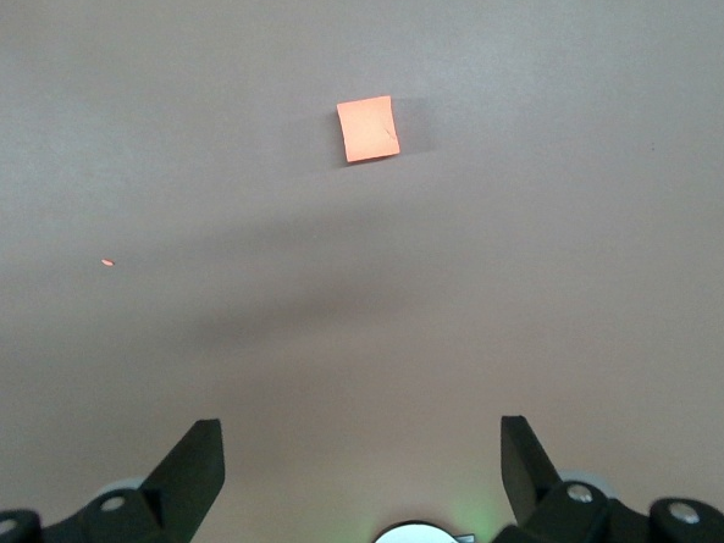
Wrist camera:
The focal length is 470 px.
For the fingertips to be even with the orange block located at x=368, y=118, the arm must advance 370 mm.
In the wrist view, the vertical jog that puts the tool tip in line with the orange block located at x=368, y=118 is 163 mm up.
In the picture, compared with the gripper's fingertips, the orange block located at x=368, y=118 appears higher.
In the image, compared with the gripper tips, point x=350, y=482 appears lower.
